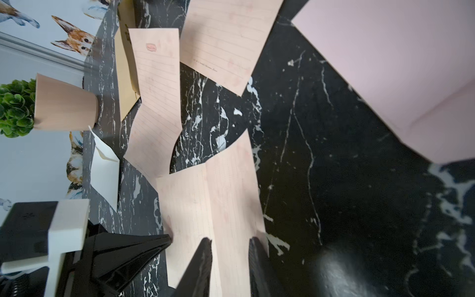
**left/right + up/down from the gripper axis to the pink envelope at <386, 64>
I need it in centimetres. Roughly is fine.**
Right by 9 cm; up by 9 cm

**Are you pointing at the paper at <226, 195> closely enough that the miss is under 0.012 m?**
No

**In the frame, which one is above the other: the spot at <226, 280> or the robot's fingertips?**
The robot's fingertips

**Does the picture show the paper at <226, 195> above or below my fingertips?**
Above

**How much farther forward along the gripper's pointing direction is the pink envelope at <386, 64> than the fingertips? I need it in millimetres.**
Approximately 44 mm

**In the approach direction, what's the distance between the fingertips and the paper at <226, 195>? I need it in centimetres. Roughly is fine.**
Approximately 7 cm

